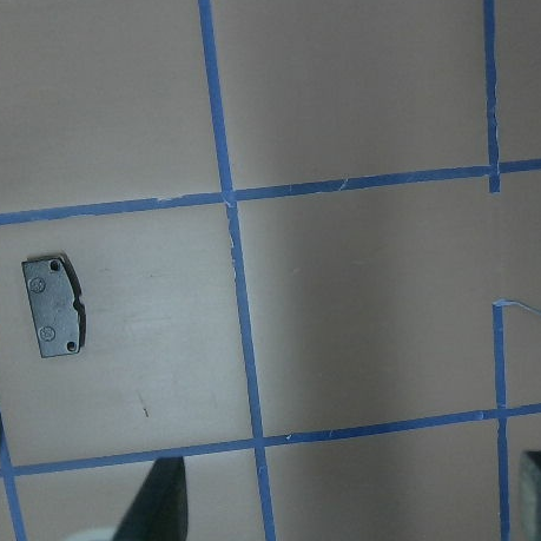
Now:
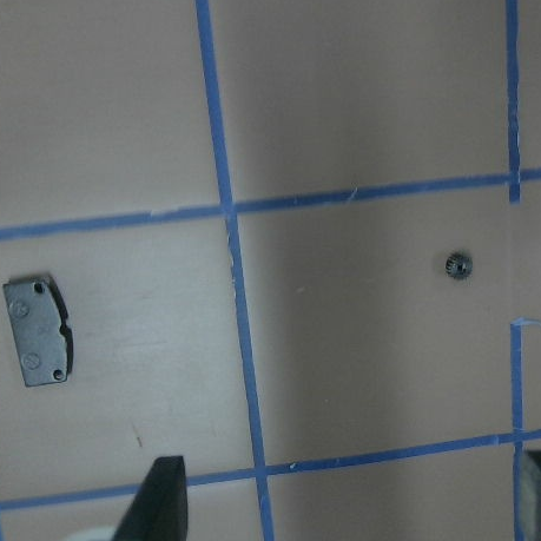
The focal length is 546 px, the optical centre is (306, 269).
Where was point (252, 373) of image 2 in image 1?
[251, 348]
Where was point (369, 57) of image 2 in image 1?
[359, 56]
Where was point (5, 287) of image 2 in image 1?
[23, 264]
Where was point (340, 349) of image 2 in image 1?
[332, 327]
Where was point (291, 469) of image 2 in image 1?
[288, 440]
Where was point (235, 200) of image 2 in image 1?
[235, 188]
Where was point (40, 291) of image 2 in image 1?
[56, 269]
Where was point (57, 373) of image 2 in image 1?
[70, 345]
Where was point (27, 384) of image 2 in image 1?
[43, 355]
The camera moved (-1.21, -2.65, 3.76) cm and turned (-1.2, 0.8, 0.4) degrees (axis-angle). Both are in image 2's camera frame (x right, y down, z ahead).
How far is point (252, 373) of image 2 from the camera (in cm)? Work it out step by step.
Match in image 1: (251, 348)
Lens distortion: small
With the camera's turn undone = (251, 348) rotated by (1.2, -0.8, -0.4) degrees = (244, 337)
Shift in y = 337 - 373 = -36 px
Pixels from centre = 337 - 269 = 68 px
Depth = (focal length * move down - pixels from centre * move ahead) / shift = (546 * (-2.65) - 68 * 3.76) / (-36) = (-1446.9 - 255.68) / (-36) = -1702.58 / (-36) = 47.3 cm
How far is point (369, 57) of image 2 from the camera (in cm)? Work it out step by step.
Match in image 1: (359, 56)
Lens distortion: small
With the camera's turn undone = (359, 56) rotated by (1.2, -0.8, -0.4) degrees = (350, 43)
Shift in x = 350 - 369 = -19 px
Pixels from centre = 350 - 306 = 44 px
Depth = (focal length * move right - pixels from centre * move ahead) / shift = (546 * (-1.21) - 44 * 3.76) / (-19) = (-660.66 - 165.44) / (-19) = -826.1 / (-19) = 43.5 cm
